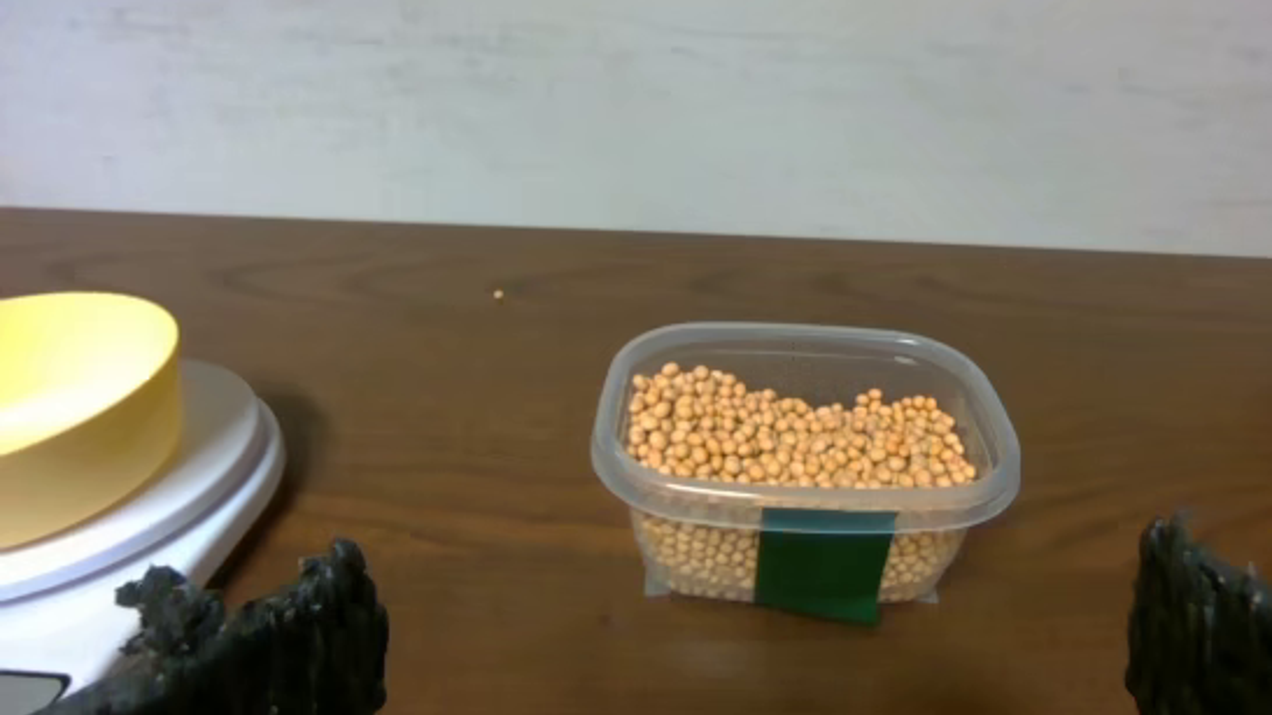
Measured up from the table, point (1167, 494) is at 0 centimeters.
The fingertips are 16 centimeters off the table.
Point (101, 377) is 5 centimeters above the table.
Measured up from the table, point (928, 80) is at 13 centimeters.
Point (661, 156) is 6 centimeters above the table.
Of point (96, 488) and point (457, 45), point (457, 45) is higher.
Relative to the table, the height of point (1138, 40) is 16 centimeters.
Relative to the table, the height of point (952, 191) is 4 centimeters.
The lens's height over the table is 24 centimeters.
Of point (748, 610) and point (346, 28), point (346, 28) is higher.
